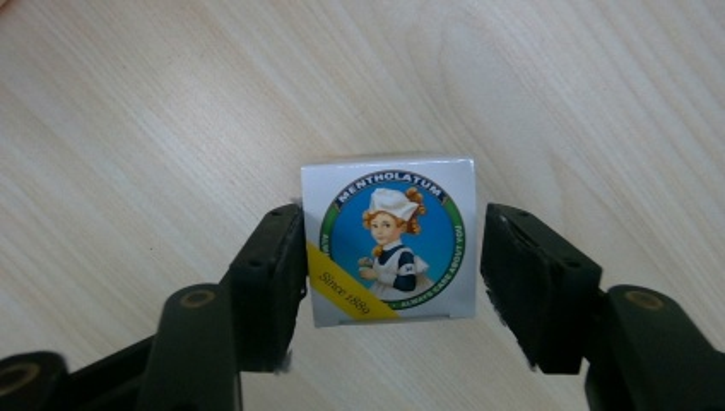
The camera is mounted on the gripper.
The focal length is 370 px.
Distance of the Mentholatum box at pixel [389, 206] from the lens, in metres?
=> 0.088 metres
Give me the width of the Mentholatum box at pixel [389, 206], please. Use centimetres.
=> 4.1 centimetres
